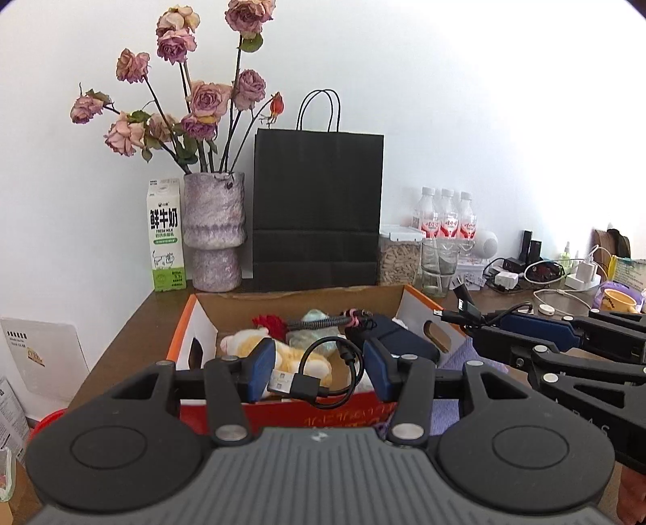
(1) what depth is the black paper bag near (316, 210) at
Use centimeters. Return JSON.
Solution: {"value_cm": 59.3}
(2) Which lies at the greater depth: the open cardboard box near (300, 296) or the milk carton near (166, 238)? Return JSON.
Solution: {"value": "milk carton"}
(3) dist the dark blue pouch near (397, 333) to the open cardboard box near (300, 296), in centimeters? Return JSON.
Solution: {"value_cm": 15.0}
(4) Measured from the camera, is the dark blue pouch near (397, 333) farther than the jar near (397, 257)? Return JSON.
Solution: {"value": false}
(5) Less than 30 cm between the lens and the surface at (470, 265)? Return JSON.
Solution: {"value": false}
